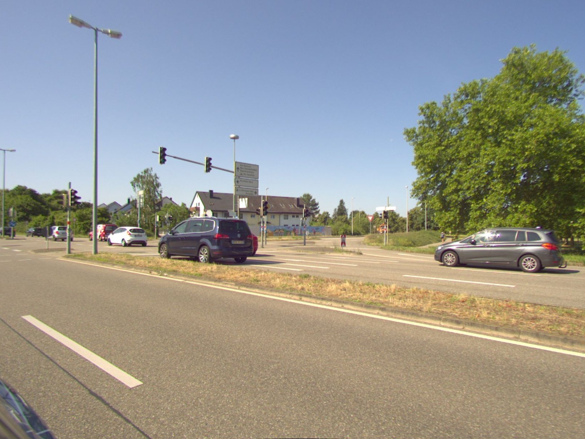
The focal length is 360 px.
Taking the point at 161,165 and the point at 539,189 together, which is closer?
the point at 161,165

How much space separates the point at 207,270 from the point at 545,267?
11.3 meters

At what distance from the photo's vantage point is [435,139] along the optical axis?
30.0 metres

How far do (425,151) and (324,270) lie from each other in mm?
21585

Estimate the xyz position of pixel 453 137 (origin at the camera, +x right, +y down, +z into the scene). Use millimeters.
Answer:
(13135, -6534, 29463)

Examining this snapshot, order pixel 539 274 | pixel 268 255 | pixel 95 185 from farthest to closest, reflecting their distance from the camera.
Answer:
pixel 268 255
pixel 95 185
pixel 539 274

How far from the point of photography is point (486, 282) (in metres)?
9.64

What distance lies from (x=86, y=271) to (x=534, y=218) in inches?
1041

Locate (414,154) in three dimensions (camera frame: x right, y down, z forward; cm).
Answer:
(1111, -574, 3287)

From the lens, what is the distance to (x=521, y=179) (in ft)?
91.1

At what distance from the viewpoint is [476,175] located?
27.6 m

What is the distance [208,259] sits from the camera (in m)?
13.0

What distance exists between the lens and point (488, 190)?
27.8m

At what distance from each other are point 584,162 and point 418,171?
41.5 ft

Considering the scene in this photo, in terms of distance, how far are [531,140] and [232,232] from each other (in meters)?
20.8

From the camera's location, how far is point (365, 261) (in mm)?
17131

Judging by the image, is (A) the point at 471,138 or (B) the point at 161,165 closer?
(B) the point at 161,165

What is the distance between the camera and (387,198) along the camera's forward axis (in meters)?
35.8

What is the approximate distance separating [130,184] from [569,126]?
68418 millimetres

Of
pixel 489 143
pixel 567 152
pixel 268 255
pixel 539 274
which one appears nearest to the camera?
pixel 539 274

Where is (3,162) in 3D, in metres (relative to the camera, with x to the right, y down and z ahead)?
(-34.30, -6.55, 44.37)

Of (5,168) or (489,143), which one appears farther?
(5,168)

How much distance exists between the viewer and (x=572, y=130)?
2492 cm
